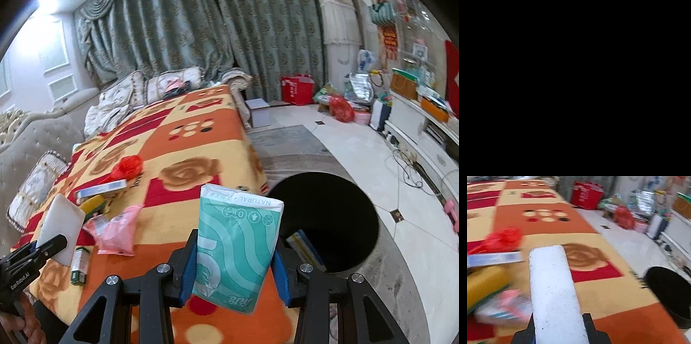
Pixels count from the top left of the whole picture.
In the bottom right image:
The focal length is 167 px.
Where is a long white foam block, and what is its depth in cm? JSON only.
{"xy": [555, 302], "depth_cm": 9.7}
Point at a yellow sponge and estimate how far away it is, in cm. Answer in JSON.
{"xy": [473, 294], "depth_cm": 18.2}
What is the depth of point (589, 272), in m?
0.334
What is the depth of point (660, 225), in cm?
165.2
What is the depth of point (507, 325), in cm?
21.8
